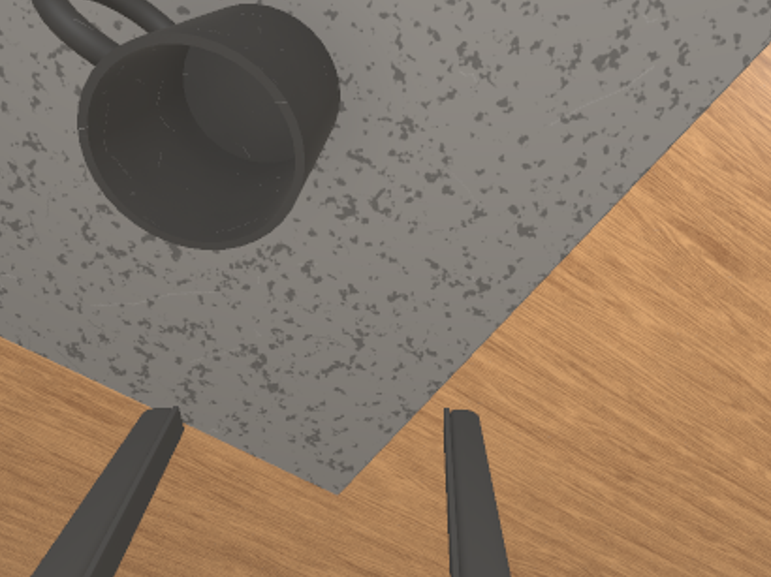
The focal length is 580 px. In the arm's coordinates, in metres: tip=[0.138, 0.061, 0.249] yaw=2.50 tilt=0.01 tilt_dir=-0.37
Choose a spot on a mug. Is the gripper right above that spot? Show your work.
Mug: pixel (194, 109)
Spot straight below the gripper: (385, 117)
Offset right in the image ~ -0.084 m
Offset up in the image ~ 0.004 m
Image right, in the arm's axes = (cos(yaw), sin(yaw)) = (cos(2.50), sin(2.50)) = (-0.801, 0.598)
Image up, in the arm's axes = (-sin(yaw), cos(yaw)) = (-0.598, -0.801)
Move = offset right * image right + offset up * image up = -0.084 * (-0.801, 0.598) + 0.004 * (-0.598, -0.801) = (0.065, -0.053) m
New position = tip + move = (0.138, 0.061) + (0.065, -0.053) = (0.203, 0.008) m
Length of the move = sqrt(0.065**2 + (-0.053)**2) = 0.084 m
Lined up (within 0.02 m)? 0.084 >= 0.02, so no
